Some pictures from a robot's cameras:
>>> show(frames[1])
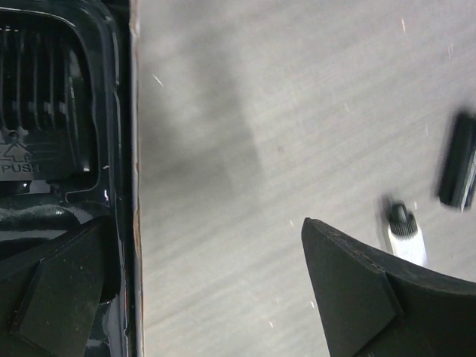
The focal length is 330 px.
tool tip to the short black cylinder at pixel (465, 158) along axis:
6 cm
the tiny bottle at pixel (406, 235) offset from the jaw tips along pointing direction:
3 cm
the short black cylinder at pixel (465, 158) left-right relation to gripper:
right
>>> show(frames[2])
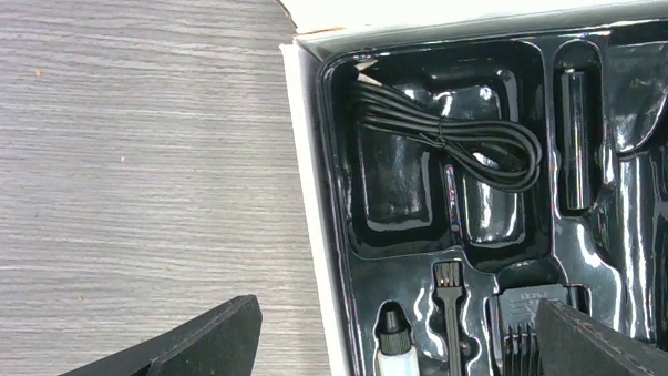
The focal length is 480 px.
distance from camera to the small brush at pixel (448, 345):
24 cm
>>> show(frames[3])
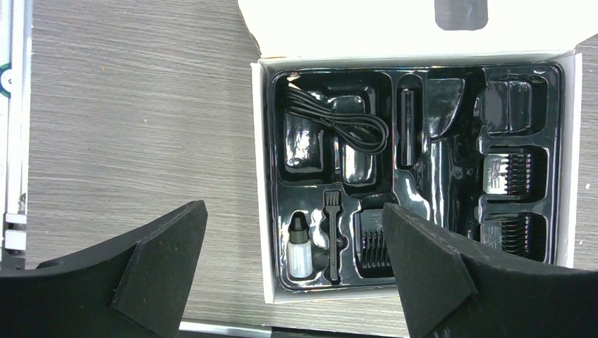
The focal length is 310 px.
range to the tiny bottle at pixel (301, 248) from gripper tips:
13 cm
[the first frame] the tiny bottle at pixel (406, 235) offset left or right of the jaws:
13 cm to the right
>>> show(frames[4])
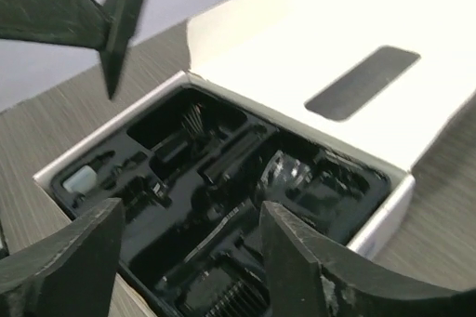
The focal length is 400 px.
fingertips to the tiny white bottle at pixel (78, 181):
26 cm
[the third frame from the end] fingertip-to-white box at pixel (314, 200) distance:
9 cm
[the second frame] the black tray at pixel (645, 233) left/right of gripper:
right
